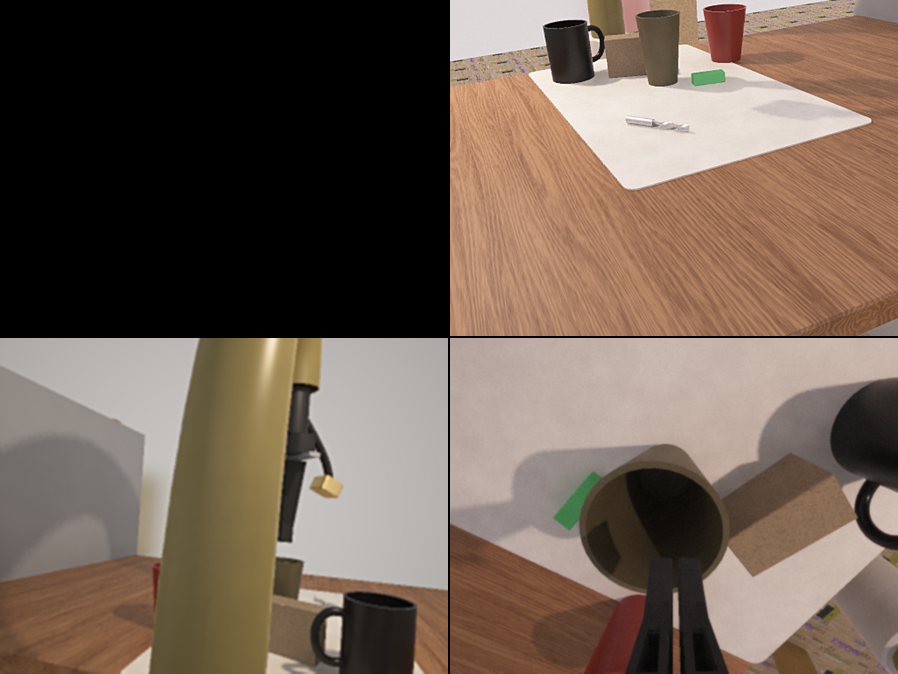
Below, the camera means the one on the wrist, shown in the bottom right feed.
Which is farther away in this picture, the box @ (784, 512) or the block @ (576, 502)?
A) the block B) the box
A) the block
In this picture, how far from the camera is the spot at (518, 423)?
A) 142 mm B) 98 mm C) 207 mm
C) 207 mm
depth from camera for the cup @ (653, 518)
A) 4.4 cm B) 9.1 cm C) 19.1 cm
C) 19.1 cm
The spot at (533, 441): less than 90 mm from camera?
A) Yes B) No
B) No
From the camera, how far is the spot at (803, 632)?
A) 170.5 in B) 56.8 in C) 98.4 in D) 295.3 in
B) 56.8 in
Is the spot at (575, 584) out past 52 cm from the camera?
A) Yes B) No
B) No
